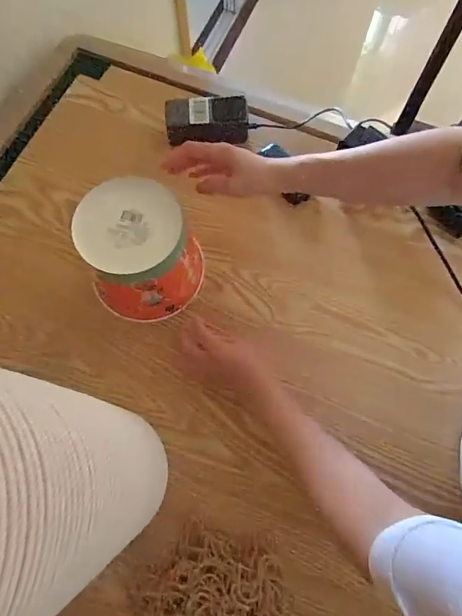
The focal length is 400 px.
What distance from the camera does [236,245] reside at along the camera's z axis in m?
0.612

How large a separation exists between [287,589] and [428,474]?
0.224 metres

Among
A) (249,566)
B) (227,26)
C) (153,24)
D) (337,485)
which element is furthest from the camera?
(227,26)

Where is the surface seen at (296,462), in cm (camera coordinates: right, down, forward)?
(8.6, 20.1, 52.4)

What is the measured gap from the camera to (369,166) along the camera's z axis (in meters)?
0.462

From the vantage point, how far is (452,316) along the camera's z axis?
58.4 centimetres

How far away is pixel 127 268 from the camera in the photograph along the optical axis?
457mm

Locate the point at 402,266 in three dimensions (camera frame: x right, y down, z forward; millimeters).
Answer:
(259, -62, 608)

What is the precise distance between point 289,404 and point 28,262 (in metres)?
0.435

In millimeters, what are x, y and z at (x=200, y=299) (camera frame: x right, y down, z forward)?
(-43, -12, 581)

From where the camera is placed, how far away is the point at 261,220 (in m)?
0.624

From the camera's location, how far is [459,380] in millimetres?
548

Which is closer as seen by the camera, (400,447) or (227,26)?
(400,447)

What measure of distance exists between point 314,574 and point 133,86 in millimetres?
785

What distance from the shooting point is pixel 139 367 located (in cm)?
55.1

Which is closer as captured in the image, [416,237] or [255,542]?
[255,542]

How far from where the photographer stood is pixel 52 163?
0.649 m

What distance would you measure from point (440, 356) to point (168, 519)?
1.379 ft

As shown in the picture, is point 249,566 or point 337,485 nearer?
point 249,566

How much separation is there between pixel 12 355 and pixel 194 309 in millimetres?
254

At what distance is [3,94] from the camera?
2.317 ft

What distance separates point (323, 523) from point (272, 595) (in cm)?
9.9

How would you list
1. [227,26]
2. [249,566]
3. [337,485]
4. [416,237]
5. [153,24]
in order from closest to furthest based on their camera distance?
1. [249,566]
2. [337,485]
3. [416,237]
4. [153,24]
5. [227,26]
